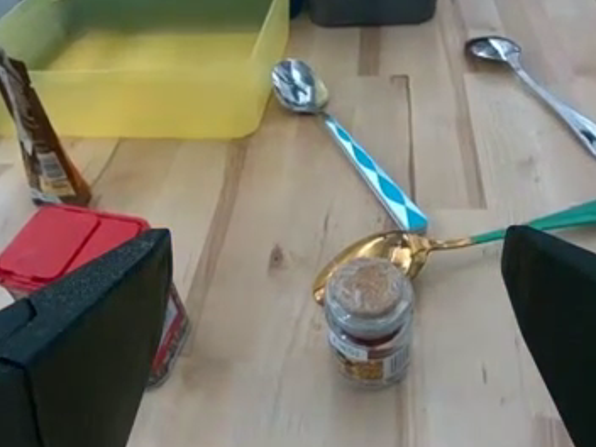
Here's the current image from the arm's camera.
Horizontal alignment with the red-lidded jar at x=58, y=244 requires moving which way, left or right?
Left
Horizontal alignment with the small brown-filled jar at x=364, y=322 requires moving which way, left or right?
Right
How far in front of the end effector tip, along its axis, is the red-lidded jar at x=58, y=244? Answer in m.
0.122 meters
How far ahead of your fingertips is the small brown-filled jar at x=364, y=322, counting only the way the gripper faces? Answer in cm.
9.9 centimeters
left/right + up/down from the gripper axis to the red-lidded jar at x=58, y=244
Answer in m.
0.115 meters left, 0.068 meters down
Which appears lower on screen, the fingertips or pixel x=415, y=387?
Pixel x=415, y=387
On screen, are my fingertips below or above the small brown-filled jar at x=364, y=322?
Above
